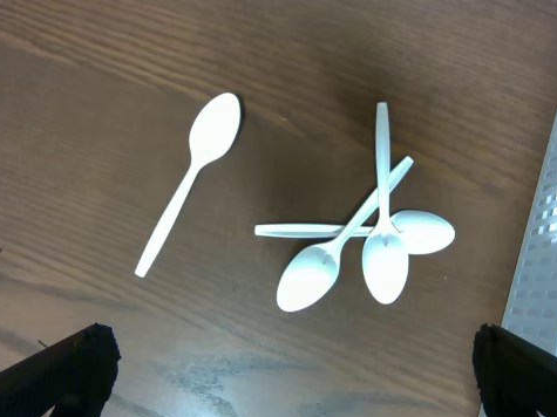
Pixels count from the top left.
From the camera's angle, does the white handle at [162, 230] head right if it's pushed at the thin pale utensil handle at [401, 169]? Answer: yes
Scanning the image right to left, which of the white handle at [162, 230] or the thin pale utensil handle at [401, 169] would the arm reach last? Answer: the white handle
